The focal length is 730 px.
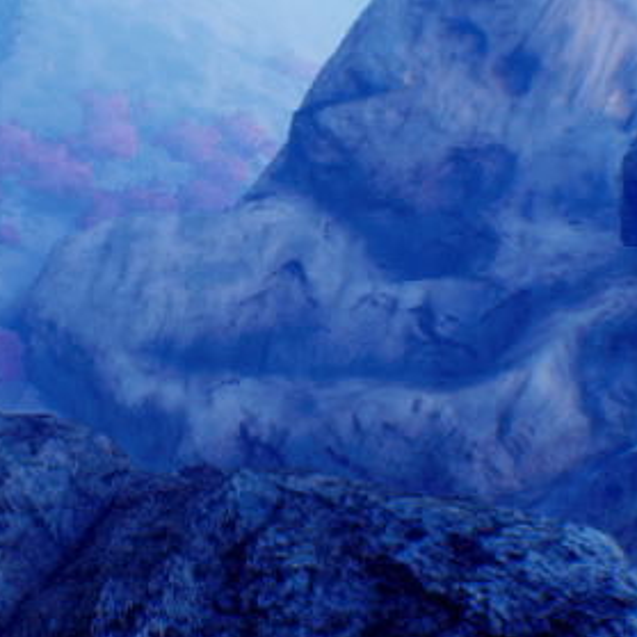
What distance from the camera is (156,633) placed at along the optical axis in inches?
113

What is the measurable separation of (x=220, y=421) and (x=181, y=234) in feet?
9.64

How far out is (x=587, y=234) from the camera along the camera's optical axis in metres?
8.56

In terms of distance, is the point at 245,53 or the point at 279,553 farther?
the point at 245,53

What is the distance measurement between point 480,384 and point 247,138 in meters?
12.4

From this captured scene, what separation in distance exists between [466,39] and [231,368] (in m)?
4.86

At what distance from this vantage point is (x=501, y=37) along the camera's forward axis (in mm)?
9045

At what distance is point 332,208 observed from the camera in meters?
9.60

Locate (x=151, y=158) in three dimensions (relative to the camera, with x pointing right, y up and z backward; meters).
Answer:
(-3.97, 3.81, -16.65)

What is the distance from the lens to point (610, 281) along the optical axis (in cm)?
769

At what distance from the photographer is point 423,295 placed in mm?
9128

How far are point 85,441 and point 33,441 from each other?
37 cm

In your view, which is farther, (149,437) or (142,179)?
(142,179)

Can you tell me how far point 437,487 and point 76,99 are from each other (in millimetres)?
13848

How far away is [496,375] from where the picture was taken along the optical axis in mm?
7199

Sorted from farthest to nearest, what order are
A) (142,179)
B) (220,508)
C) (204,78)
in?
(204,78) > (142,179) > (220,508)

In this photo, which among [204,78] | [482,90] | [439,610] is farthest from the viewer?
[204,78]

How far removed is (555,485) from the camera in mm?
7963

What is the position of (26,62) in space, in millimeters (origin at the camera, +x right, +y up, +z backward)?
(-7386, 6507, -17000)

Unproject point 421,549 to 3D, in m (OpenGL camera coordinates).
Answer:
(0.35, -0.84, -2.95)

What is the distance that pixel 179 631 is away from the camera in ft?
9.38

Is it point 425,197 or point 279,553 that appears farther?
point 425,197

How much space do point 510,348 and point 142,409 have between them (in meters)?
4.10
